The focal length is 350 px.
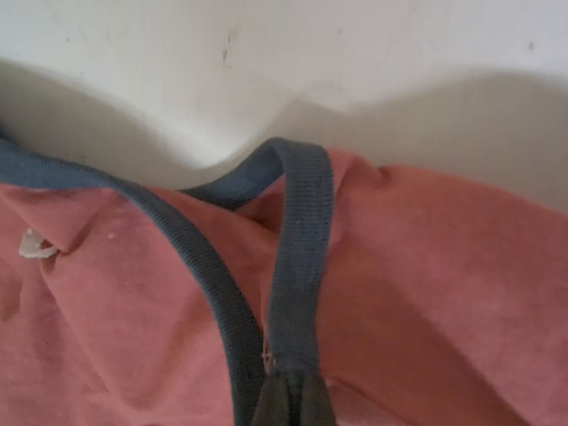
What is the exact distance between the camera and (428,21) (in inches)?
4.67

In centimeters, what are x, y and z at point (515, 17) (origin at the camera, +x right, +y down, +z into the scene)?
(7.7, -6.1, 11.2)

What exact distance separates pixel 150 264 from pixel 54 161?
0.178 feet

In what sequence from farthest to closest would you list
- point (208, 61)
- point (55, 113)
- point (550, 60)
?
point (55, 113) → point (208, 61) → point (550, 60)

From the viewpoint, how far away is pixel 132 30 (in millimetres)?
144

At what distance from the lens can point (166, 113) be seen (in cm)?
15.2

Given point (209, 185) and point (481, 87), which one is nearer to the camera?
point (481, 87)

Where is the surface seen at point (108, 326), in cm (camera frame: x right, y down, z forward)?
(-7.9, 4.8, 16.3)

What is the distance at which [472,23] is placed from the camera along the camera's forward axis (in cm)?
11.5

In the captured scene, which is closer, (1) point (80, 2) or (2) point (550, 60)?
(2) point (550, 60)

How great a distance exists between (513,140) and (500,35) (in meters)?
0.034

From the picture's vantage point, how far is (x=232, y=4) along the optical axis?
0.133 m

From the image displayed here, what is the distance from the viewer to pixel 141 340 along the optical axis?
0.537 feet

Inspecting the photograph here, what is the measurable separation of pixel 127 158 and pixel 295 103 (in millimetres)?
81

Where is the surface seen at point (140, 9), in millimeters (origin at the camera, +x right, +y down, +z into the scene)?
(-58, -77, 141)

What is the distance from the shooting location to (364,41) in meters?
0.126

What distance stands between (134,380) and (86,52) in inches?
5.49

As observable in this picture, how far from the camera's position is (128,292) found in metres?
0.158

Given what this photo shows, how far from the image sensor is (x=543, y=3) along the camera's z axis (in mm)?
109

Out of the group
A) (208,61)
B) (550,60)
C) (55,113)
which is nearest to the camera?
(550,60)

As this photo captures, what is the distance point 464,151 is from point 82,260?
0.532ft

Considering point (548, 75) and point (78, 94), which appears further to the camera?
point (78, 94)

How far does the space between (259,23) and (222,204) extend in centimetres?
6.8
